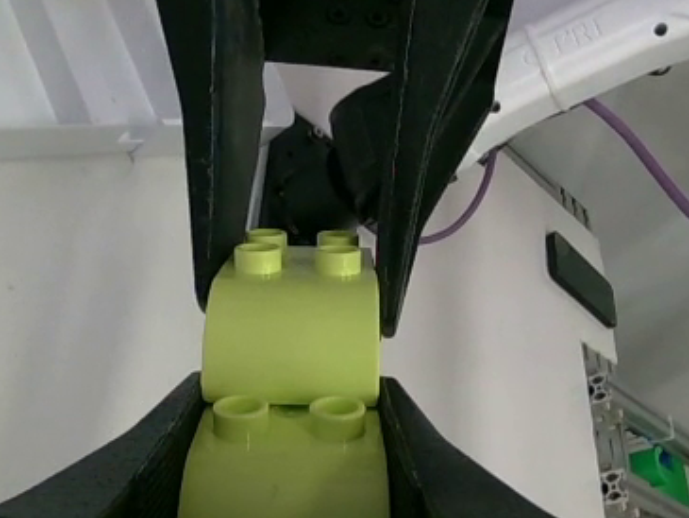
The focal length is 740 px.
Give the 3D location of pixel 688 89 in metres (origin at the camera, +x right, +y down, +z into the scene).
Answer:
(0.448, -0.219, 0.985)

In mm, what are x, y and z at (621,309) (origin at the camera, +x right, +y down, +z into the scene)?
(529, 97, 1417)

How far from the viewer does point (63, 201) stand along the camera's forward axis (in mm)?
445

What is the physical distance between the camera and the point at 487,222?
0.847 m

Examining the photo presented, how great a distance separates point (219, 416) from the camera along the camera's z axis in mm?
116

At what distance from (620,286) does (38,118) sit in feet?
3.751

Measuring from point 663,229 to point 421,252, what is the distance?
26.25 inches

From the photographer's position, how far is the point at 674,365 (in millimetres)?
1593

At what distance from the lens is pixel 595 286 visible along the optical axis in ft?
3.207

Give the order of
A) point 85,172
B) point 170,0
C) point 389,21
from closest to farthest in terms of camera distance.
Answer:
point 170,0, point 389,21, point 85,172

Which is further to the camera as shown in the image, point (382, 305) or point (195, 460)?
point (382, 305)

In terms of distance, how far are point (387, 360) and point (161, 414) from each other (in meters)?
0.507

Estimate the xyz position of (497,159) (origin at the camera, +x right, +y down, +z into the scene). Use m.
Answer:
(0.189, -0.122, 0.932)

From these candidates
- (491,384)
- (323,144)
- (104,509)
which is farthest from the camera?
(491,384)

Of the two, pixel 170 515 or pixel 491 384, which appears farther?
pixel 491 384

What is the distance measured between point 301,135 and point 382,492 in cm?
53.5

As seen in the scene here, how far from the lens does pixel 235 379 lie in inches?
5.07

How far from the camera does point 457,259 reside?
0.763 meters

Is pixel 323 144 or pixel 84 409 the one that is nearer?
pixel 84 409

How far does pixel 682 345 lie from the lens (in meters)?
1.520

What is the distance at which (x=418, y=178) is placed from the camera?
0.148m

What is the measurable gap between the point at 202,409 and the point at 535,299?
0.771m

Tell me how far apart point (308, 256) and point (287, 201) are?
41.4cm
